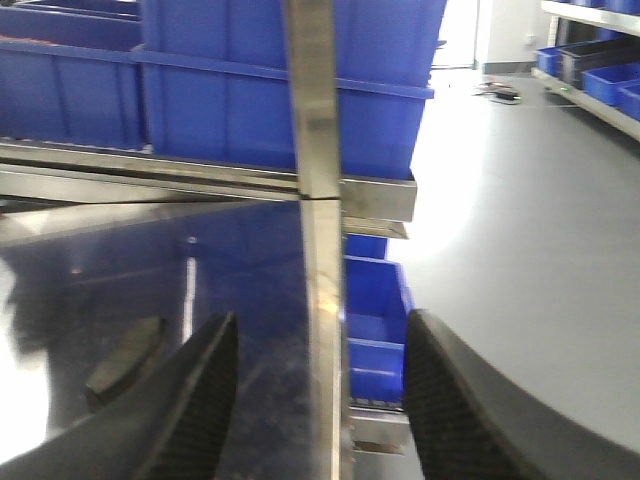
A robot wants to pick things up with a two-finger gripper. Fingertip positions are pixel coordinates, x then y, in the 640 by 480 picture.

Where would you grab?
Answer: [[87, 359], [174, 363]]

